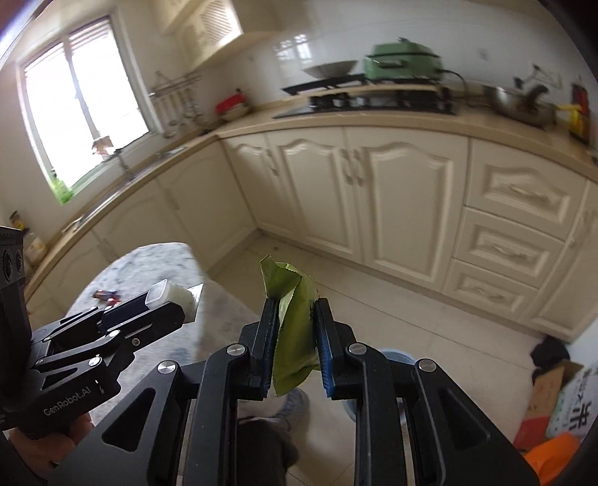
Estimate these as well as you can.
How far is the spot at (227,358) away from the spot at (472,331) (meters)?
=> roughly 1.093 m
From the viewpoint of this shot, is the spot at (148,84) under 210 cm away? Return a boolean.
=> true
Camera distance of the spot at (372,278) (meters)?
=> Somewhere near 1.118 m.
